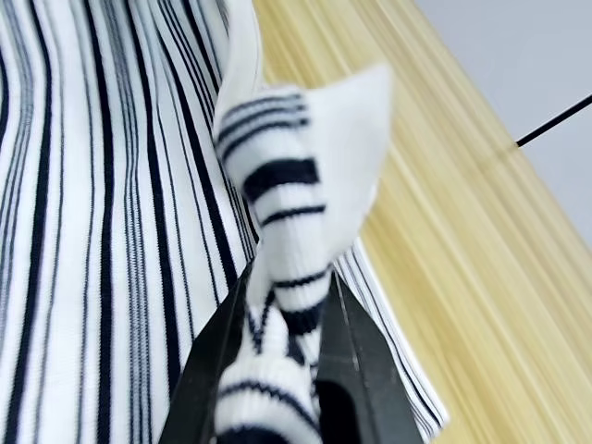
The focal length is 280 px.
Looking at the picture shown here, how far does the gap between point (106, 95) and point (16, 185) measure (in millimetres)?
73

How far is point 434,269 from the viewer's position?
26.5 cm

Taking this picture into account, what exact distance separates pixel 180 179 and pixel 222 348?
0.125 meters

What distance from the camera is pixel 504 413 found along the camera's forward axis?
228 mm

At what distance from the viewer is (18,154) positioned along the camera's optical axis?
125 mm

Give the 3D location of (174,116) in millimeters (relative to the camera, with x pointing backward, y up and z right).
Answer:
(-179, 78, -77)

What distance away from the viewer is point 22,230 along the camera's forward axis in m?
0.115

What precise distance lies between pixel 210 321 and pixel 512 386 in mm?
303

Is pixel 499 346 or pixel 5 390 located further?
pixel 499 346

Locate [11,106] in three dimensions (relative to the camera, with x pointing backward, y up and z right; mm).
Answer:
(-131, 63, -136)

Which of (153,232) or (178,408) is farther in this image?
(153,232)

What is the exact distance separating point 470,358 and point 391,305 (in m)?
0.091

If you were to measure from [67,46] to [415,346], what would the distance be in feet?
0.976

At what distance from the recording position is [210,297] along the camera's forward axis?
0.465 ft

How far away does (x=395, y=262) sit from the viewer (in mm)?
240

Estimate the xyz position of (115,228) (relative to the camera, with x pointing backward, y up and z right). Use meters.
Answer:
(-0.132, 0.005, -0.085)

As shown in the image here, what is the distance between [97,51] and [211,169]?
10.0cm

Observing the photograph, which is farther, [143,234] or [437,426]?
[437,426]

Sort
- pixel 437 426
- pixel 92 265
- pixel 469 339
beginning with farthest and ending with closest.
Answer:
pixel 469 339
pixel 437 426
pixel 92 265

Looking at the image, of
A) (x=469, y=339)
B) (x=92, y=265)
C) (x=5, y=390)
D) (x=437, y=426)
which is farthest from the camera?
(x=469, y=339)

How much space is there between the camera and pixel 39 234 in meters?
0.117

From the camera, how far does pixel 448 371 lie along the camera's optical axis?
0.215 metres

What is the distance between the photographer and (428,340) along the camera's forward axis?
219 millimetres
